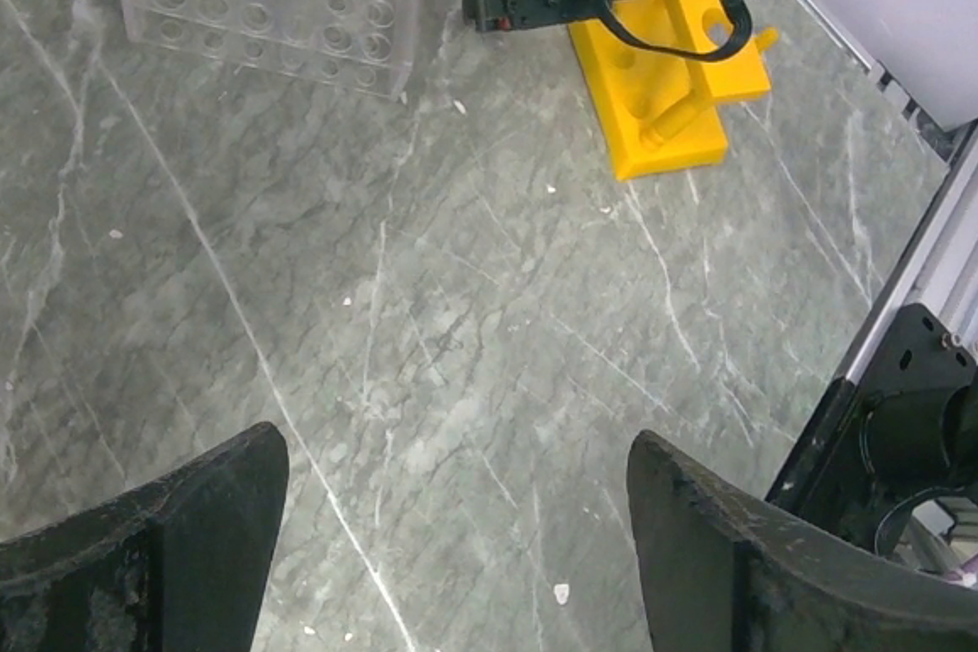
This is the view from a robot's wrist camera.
the yellow holed rack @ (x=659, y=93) side relative to gripper (left/right): Right
TCP to the yellow holed rack along tool axis: 11.6 inches
